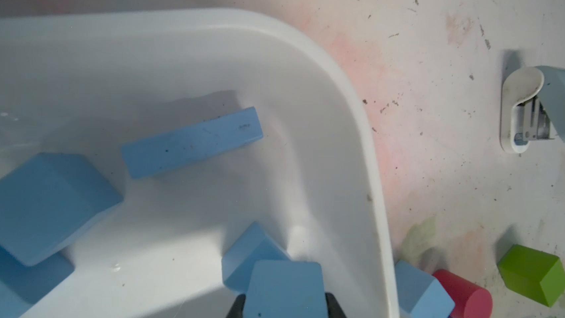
(1) For someone behind the camera facing the same way, is the green block at (531, 269) on their right-hand side?
Solution: yes
(2) To carry the green block at (531, 269) over to the blue cube at (425, 302), should the arm head toward the left side of the frame?
Solution: yes
